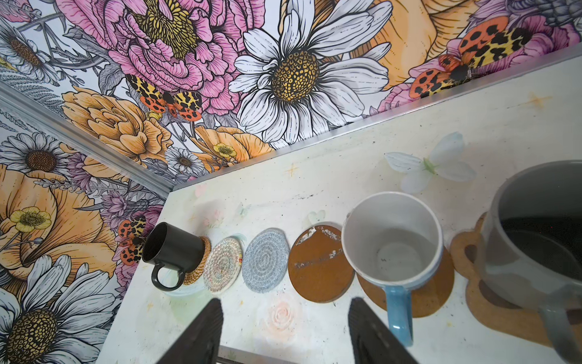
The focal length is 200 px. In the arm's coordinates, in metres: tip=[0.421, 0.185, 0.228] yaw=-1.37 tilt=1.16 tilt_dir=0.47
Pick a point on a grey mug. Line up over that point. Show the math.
Grey mug: pixel (526, 264)
Spot straight below the gripper: (377, 331)
Offset right in the picture ≈ 0.119 m
Offset up in the picture ≈ 0.025 m
Picture right, in the arm's axes = (cos(yaw), sin(yaw)) = (cos(-1.37), sin(-1.37)) = (0.199, -0.980)
Picture up, in the arm's axes = (-sin(yaw), cos(yaw)) = (0.980, 0.199)
Move = offset right * picture right + offset up * picture up = 0.119 * (0.199, -0.980) + 0.025 * (0.980, 0.199) = (0.048, -0.112) m
Target = tip + move = (0.421, 0.185) + (0.048, -0.112) = (0.469, 0.073) m
Length of the move = sqrt(0.048^2 + (-0.112)^2) = 0.122 m
Lined up already (within 0.02 m)? 0.122 >= 0.02, so no
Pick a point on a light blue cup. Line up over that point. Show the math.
Light blue cup: pixel (401, 220)
Spot straight below the gripper: (377, 331)
Offset right in the picture ≈ 0.062 m
Offset up in the picture ≈ 0.091 m
Picture right, in the arm's axes = (cos(yaw), sin(yaw)) = (cos(-1.37), sin(-1.37)) = (0.199, -0.980)
Picture up, in the arm's axes = (-sin(yaw), cos(yaw)) = (0.980, 0.199)
Move = offset right * picture right + offset up * picture up = 0.062 * (0.199, -0.980) + 0.091 * (0.980, 0.199) = (0.102, -0.043) m
Target = tip + move = (0.421, 0.185) + (0.102, -0.043) = (0.523, 0.142) m
Length of the move = sqrt(0.102^2 + (-0.043)^2) = 0.111 m
Lined up already (within 0.02 m)? 0.111 >= 0.02, so no
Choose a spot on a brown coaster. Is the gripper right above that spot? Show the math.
Brown coaster: pixel (320, 268)
Spot straight below the gripper: (377, 331)
Offset right in the picture ≈ -0.062 m
Offset up in the picture ≈ 0.077 m
Picture right, in the arm's axes = (cos(yaw), sin(yaw)) = (cos(-1.37), sin(-1.37)) = (0.199, -0.980)
Picture up, in the arm's axes = (-sin(yaw), cos(yaw)) = (0.980, 0.199)
Move = offset right * picture right + offset up * picture up = -0.062 * (0.199, -0.980) + 0.077 * (0.980, 0.199) = (0.063, 0.076) m
Target = tip + move = (0.421, 0.185) + (0.063, 0.076) = (0.484, 0.261) m
Length of the move = sqrt(0.063^2 + 0.076^2) = 0.099 m
Lined up (within 0.02 m)? 0.099 >= 0.02, so no
